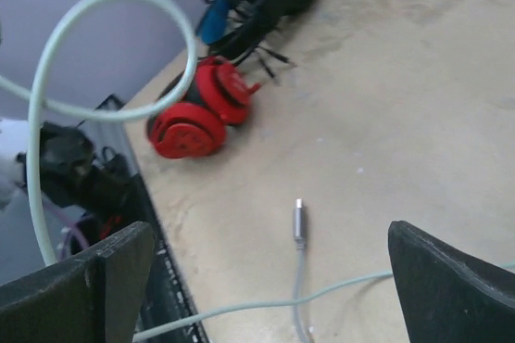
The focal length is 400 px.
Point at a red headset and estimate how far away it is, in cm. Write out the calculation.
Location: (186, 130)
Endpoints: (164, 157), (238, 73)
Span in pixels = sqrt((238 - 164)**2 + (157 - 73)**2) = 112 px
Real span ~ 15.0 cm
Depth = focal length * real span / span in pixels = 400 * 15.0 / 112 = 53.6 cm
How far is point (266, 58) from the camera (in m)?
0.603
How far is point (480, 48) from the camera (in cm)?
41.7
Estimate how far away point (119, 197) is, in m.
0.574
